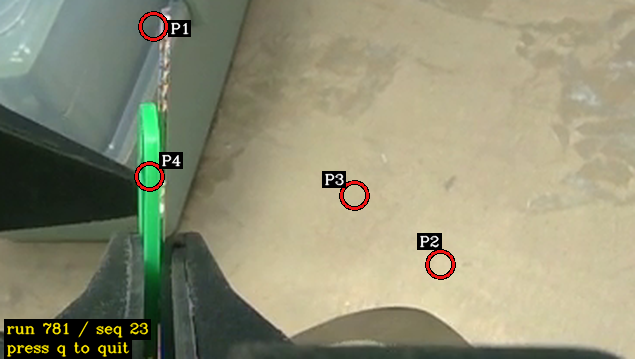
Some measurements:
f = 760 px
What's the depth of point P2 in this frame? 510 mm
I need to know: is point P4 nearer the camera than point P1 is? Yep
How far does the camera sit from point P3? 561 mm
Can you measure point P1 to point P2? 263 mm
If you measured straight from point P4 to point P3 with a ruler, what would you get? 442 mm
